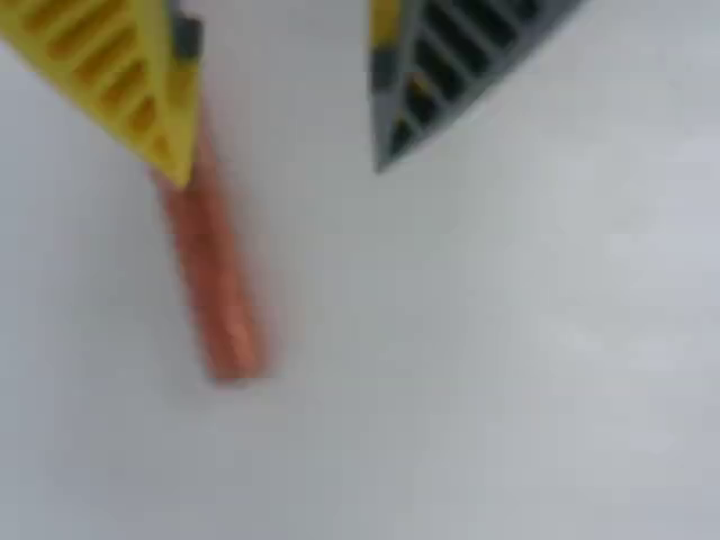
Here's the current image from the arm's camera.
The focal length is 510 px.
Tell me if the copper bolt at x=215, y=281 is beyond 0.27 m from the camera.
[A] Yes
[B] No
B
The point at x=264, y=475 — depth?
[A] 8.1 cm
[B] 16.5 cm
B
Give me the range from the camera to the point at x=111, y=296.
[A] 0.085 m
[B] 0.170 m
B
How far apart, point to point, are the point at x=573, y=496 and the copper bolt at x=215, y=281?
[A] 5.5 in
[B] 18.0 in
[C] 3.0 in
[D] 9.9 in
A
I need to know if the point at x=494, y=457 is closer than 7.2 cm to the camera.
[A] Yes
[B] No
B
